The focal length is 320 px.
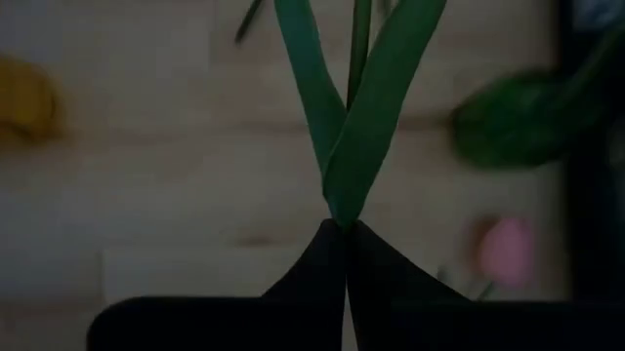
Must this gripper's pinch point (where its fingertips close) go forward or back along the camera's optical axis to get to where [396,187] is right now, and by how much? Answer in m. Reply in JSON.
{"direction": "forward", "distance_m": 0.134}

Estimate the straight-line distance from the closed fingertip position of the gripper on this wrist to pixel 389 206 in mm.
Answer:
141

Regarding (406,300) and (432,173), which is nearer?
(406,300)

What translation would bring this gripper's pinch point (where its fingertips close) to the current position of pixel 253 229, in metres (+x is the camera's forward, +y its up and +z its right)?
(0.135, -0.022, -0.058)

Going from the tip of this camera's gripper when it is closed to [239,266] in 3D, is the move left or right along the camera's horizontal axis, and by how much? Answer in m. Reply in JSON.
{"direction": "left", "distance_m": 0.068}

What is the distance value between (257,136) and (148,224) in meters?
0.11

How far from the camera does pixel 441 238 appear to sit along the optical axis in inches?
9.47

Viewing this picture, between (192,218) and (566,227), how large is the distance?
0.29 meters

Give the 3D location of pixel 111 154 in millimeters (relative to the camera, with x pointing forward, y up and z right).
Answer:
(249, 18, -161)

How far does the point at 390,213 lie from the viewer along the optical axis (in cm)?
24.2

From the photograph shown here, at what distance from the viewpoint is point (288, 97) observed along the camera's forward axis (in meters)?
0.25

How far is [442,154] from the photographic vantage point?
9.56 inches

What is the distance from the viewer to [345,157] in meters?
0.10

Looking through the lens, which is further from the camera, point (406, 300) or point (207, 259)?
point (207, 259)

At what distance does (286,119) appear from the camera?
24.7 centimetres

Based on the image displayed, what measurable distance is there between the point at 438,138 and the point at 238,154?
15.5 cm

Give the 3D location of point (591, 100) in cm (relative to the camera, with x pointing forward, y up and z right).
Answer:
(21.5, 5.2, 19.0)

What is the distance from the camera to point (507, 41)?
24.4 cm

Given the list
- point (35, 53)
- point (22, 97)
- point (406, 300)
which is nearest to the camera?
point (406, 300)

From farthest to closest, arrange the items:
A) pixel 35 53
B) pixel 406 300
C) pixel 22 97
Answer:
pixel 35 53 > pixel 22 97 > pixel 406 300

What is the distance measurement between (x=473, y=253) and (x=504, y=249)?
0.070 ft

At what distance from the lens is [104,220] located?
0.25 meters

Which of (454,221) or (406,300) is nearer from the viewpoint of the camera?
(406,300)

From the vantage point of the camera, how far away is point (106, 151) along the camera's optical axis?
249mm

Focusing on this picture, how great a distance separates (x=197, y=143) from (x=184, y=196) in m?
0.04

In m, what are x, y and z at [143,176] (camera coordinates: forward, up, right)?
(0.248, 0.000, -0.135)
